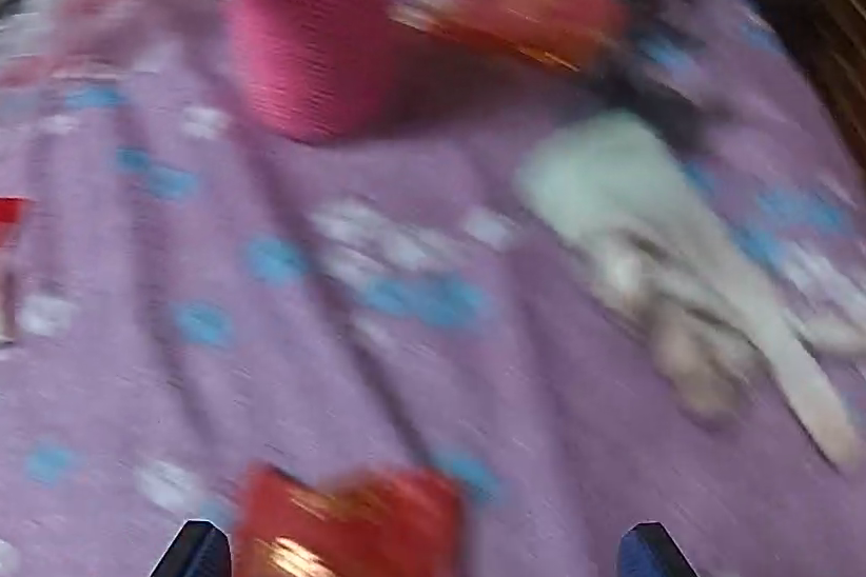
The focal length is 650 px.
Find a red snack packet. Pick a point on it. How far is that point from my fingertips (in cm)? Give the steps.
Where the fingertips would meet: at (423, 537), depth: about 12.9 cm
Red snack packet: at (376, 543), depth: about 20.8 cm
Ahead = object depth - fingertip depth = 20.8 - 12.9 = 7.9 cm
Right of the fingertips: about -1.5 cm
Down from the fingertips: about 2.5 cm
Distance = sqrt(ahead^2 + right^2 + down^2) = sqrt(7.9^2 + (-1.5)^2 + 2.5^2) = 8.4 cm
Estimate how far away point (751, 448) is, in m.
0.220
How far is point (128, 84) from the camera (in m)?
0.332
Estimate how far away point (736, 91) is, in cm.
30.4
